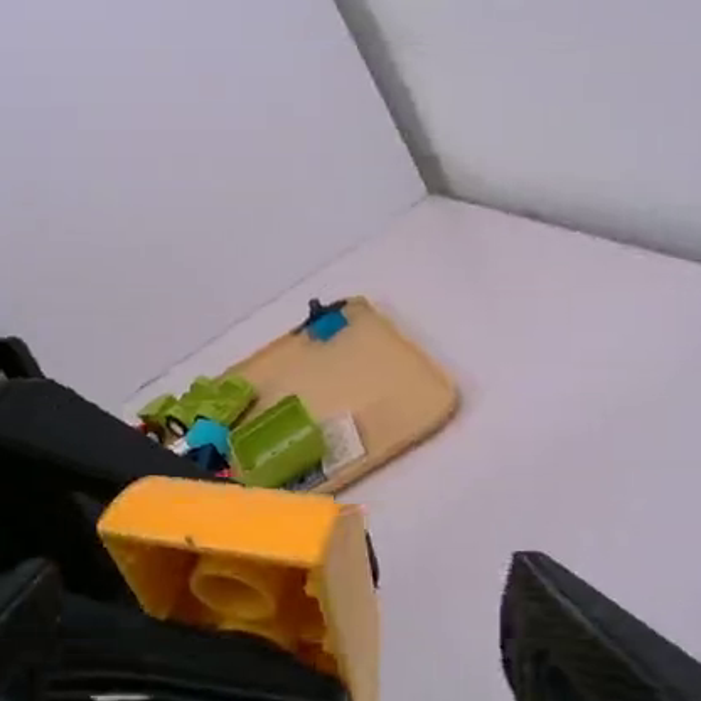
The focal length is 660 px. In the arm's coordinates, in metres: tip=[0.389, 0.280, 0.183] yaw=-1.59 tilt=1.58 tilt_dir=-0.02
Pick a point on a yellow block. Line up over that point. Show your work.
Yellow block: pixel (219, 519)
Spot straight below the gripper: (286, 592)
Error right in the picture ≈ -0.001 m
Error up in the picture ≈ 0.000 m
Picture right, in the arm's axes = (cos(yaw), sin(yaw)) = (cos(-1.59), sin(-1.59)) = (-0.019, -1.000)
Picture up, in the arm's axes = (-sin(yaw), cos(yaw)) = (1.000, -0.019)
Move = error right × picture right + error up × picture up = -0.001 × (-0.019, -1.000) + 0.000 × (1.000, -0.019) = (0.000, 0.001) m
New position = tip + move = (0.389, 0.280) + (0.000, 0.001) = (0.389, 0.281) m
Length of the move = √(0.000² + 0.001²) = 0.001 m
Lined up to begin with (within 0.02 m)? 0.001 < 0.02, so yes
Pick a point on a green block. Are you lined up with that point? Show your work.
Green block: pixel (278, 442)
Spot straight below the gripper: (286, 592)
Error right in the picture ≈ -0.108 m
Error up in the picture ≈ 0.355 m
Picture right, in the arm's axes = (cos(yaw), sin(yaw)) = (cos(-1.59), sin(-1.59)) = (-0.019, -1.000)
Picture up, in the arm's axes = (-sin(yaw), cos(yaw)) = (1.000, -0.019)
Move = error right × picture right + error up × picture up = -0.108 × (-0.019, -1.000) + 0.355 × (1.000, -0.019) = (0.357, 0.101) m
New position = tip + move = (0.389, 0.280) + (0.357, 0.101) = (0.746, 0.381) m
Length of the move = √(0.357² + 0.101²) = 0.371 m
Lined up (within 0.02 m)? 0.371 ≥ 0.02, so no
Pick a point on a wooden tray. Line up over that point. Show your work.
Wooden tray: pixel (428, 413)
Spot straight below the gripper: (286, 592)
Error right in the picture ≈ 0.002 m
Error up in the picture ≈ 0.346 m
Picture right, in the arm's axes = (cos(yaw), sin(yaw)) = (cos(-1.59), sin(-1.59)) = (-0.019, -1.000)
Picture up, in the arm's axes = (-sin(yaw), cos(yaw)) = (1.000, -0.019)
Move = error right × picture right + error up × picture up = 0.002 × (-0.019, -1.000) + 0.346 × (1.000, -0.019) = (0.346, -0.009) m
New position = tip + move = (0.389, 0.280) + (0.346, -0.009) = (0.735, 0.271) m
Length of the move = √(0.346² + (-0.009)²) = 0.346 m
Lined up to begin with (within 0.02 m)? 0.346 ≥ 0.02, so no
